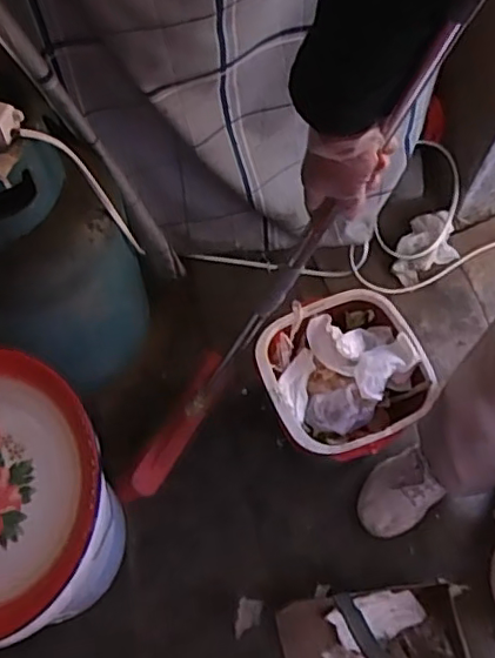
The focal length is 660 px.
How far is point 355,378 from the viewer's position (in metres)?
1.019

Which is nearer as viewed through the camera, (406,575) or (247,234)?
(406,575)

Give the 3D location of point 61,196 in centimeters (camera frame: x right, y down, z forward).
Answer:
(-24.0, -17.1, 82.2)

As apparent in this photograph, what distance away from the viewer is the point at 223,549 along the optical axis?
1.154 meters

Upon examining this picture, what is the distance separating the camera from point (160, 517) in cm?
114.9

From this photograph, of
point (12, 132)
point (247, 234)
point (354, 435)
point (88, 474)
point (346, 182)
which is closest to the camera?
point (346, 182)

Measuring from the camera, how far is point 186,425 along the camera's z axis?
111.7 centimetres

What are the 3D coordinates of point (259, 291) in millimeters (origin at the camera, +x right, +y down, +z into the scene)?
(23, -78, 1361)

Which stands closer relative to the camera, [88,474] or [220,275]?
[88,474]

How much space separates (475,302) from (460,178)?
0.257 meters

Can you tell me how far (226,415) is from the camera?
1237 mm

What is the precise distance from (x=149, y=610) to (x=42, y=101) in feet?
2.670

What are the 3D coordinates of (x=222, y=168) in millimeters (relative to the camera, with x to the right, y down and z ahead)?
(-40, -259, 1038)

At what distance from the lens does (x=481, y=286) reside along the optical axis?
1.335 meters

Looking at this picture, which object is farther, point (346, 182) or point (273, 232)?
point (273, 232)

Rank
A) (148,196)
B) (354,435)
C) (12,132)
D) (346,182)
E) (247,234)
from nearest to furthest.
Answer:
(346,182), (12,132), (354,435), (148,196), (247,234)

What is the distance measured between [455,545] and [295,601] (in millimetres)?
286

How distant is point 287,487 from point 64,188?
65.9 cm

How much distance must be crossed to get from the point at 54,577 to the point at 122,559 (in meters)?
0.365

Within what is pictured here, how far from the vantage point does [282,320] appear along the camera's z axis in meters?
1.038

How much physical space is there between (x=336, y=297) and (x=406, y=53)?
0.589 m

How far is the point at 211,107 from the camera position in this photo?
922 mm

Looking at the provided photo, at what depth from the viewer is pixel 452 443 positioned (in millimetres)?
991
